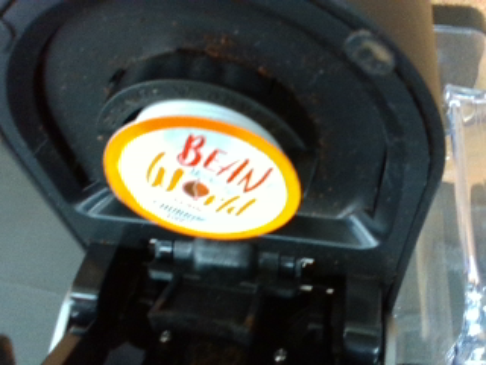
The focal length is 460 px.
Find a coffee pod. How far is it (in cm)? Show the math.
Position in the image: (201, 172)
Opposite edges: (108, 143), (296, 208)
Span in the image = √((296 - 108)² + (208 - 143)²) = 199 px
True span ≈ 5.0 cm
Depth = focal length × true span / span in the image = 460 × 5.0 / 199 = 11.6 cm
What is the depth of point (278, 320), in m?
0.17
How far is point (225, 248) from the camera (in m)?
0.15
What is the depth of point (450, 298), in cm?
19.8
